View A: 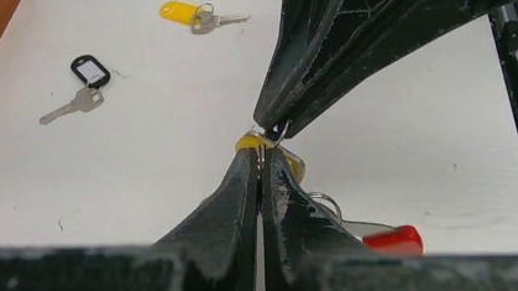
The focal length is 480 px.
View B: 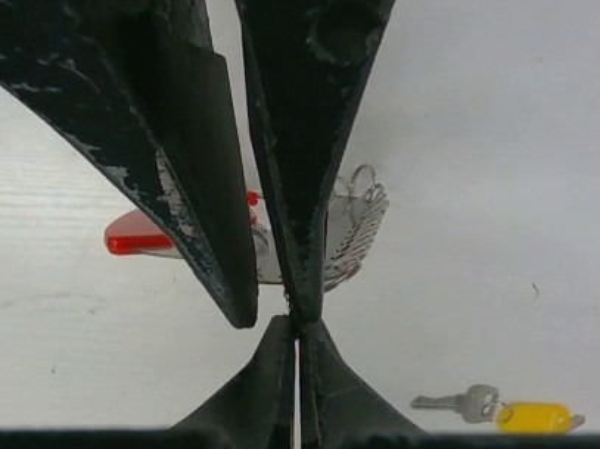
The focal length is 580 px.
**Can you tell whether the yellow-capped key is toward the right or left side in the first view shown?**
left

